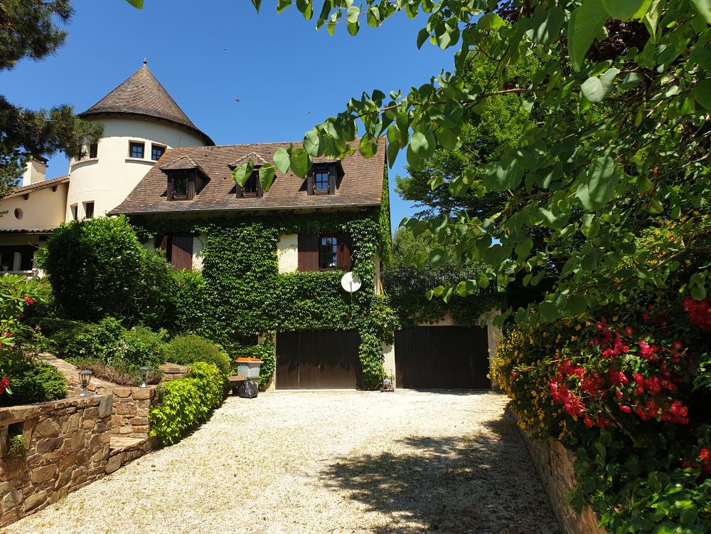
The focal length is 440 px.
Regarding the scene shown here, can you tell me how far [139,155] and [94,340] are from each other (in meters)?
13.5

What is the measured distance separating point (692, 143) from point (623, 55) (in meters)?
0.99

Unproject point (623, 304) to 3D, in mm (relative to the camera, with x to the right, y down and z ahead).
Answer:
(2315, 323, 3801)

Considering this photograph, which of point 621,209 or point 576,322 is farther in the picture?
point 576,322

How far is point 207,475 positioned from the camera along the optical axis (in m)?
6.38

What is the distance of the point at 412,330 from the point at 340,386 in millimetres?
3232

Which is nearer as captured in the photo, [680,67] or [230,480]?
[680,67]

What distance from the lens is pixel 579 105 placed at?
2150 millimetres

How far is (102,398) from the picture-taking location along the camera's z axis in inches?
254

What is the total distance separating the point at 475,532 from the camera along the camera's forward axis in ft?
14.5

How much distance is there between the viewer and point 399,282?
1652 centimetres

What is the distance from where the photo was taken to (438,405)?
11.4 m

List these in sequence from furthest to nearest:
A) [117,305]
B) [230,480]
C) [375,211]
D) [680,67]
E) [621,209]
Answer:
[375,211], [117,305], [230,480], [621,209], [680,67]

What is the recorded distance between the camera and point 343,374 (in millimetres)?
15547

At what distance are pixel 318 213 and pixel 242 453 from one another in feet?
32.8

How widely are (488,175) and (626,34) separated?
3.83 m

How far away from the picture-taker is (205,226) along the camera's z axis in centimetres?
1623

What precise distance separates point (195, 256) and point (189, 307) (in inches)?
77.0

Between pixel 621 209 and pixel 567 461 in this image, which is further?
pixel 567 461

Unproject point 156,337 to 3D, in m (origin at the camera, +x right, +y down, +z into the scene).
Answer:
(-4.83, 1.72, 10.69)

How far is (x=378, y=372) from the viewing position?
1502 centimetres

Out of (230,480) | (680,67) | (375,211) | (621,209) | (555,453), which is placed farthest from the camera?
(375,211)

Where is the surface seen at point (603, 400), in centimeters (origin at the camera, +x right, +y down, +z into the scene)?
(183, 98, 324)
